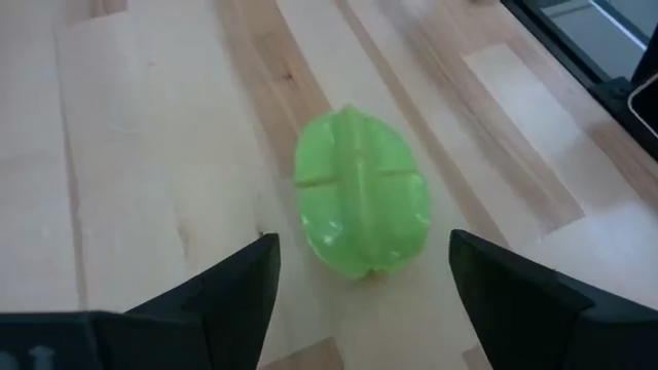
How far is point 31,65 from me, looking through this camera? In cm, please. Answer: Looks like 19.1 cm.
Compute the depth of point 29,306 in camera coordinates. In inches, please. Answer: It's roughly 5.2 in from the lens.
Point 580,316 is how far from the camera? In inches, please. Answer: 2.2 in.
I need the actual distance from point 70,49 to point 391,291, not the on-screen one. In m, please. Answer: Around 0.228 m, point to point.
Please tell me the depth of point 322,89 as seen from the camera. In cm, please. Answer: About 18.6 cm.
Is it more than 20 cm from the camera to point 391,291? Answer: no
